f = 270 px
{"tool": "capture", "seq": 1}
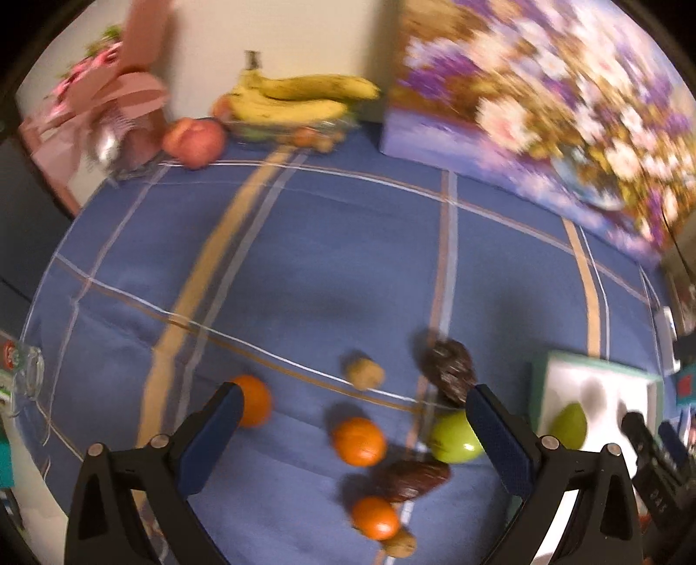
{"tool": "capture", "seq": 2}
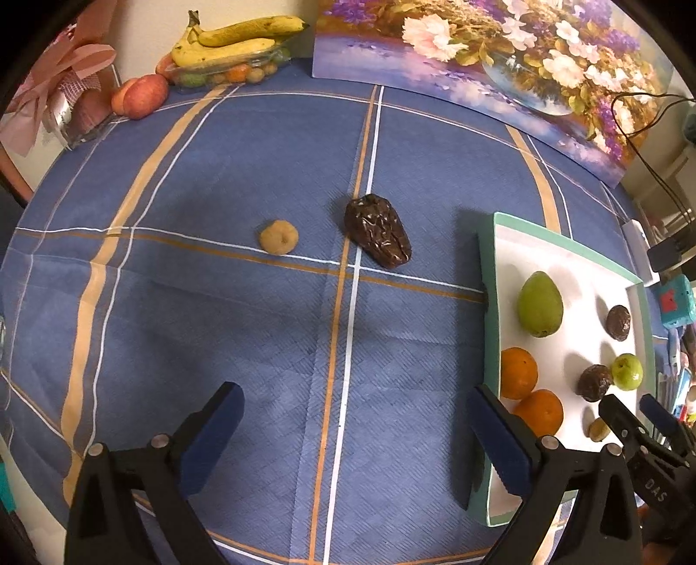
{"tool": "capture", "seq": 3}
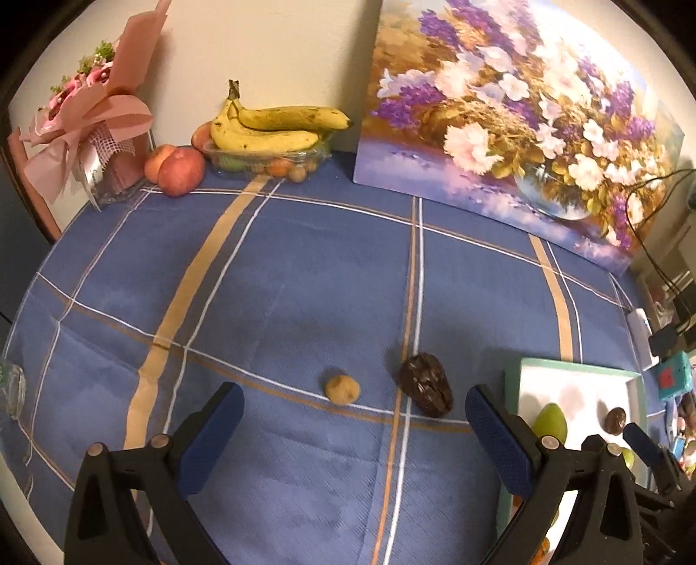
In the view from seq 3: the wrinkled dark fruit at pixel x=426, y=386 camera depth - 0.196 m
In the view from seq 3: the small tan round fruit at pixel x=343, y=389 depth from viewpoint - 0.197 m
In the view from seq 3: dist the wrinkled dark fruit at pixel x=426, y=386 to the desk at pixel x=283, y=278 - 0.169 m
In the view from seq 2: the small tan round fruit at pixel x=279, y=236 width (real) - 0.026 m
